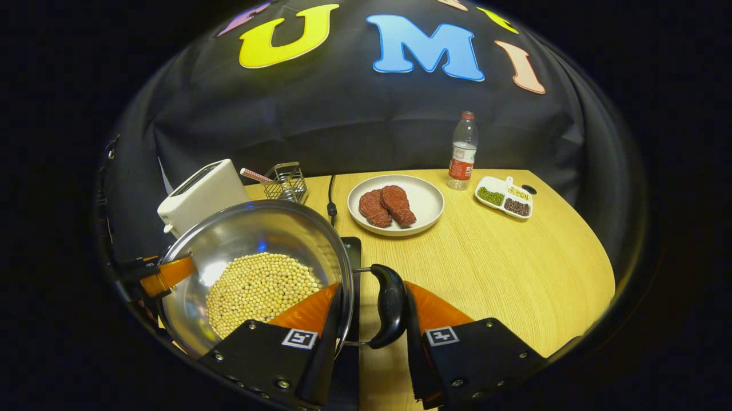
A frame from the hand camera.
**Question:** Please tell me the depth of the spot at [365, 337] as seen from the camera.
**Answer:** I'd say 18 cm.

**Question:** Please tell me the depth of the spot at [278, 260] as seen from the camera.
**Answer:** I'd say 22 cm.

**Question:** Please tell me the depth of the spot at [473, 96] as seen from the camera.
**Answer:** I'd say 38 cm.

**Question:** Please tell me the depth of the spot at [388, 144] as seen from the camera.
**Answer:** I'd say 51 cm.

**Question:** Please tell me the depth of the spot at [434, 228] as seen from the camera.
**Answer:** I'd say 35 cm.

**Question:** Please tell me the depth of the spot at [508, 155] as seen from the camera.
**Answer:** I'd say 49 cm.

